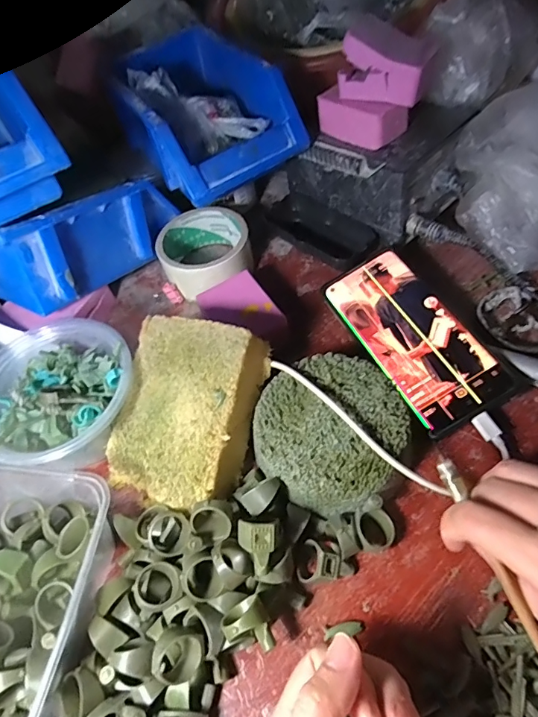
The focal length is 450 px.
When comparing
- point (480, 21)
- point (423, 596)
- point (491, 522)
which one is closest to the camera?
point (491, 522)

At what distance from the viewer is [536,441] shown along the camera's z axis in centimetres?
31.4

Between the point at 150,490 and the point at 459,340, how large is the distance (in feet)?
0.813

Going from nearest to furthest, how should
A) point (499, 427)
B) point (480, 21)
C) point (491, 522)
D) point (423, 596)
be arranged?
point (491, 522)
point (423, 596)
point (499, 427)
point (480, 21)

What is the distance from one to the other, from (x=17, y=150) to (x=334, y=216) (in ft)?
0.911

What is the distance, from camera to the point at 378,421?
0.954 ft

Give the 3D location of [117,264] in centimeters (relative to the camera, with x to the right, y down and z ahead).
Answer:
(-14.1, -8.8, 41.8)

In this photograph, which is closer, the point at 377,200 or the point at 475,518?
the point at 475,518

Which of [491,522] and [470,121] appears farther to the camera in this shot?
[470,121]

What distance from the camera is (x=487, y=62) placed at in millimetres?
377

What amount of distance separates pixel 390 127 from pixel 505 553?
0.330 metres

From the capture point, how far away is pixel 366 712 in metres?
0.184

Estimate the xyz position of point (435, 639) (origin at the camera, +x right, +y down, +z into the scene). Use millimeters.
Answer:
(95, 161, 257)

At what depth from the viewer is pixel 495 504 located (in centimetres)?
23.5

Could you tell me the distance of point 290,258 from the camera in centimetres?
45.0

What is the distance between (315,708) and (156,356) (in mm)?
227

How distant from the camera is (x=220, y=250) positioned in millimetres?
474

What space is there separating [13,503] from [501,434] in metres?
0.335

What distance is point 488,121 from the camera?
36.5 cm

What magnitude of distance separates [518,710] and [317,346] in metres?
0.260

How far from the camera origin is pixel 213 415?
295 millimetres

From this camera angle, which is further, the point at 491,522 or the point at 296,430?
the point at 296,430

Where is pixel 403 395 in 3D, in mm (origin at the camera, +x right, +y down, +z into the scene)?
(100, 27, 334)
